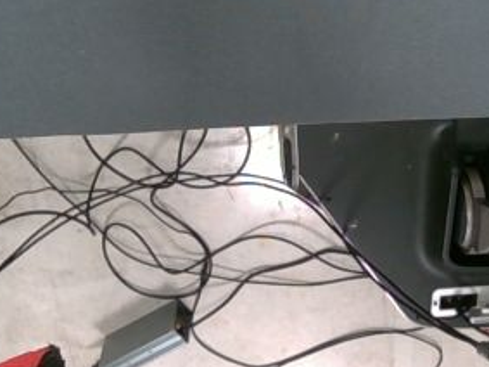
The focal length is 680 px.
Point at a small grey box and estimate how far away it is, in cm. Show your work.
Pixel: (161, 329)
Endpoints: (99, 362), (188, 316)
Apparent size = sqrt((188 - 99)**2 + (362 - 316)**2) = 100 px
True size ~ 21.1 cm
Distance = focal length * true size / apparent size = 680 * 21.1 / 100 = 143.5 cm
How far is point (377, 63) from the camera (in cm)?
24.2
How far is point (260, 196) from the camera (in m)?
1.27
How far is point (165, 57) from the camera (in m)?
0.24
